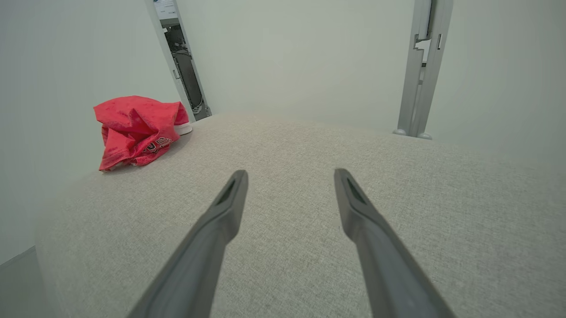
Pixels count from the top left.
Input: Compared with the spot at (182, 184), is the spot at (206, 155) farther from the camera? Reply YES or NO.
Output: YES.
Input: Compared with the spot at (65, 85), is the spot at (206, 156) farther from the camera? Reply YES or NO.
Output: NO.
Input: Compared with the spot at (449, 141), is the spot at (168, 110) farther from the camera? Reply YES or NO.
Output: NO.
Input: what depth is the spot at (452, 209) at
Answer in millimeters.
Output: Maybe 225 mm.
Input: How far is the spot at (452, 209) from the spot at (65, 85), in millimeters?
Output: Around 999 mm.
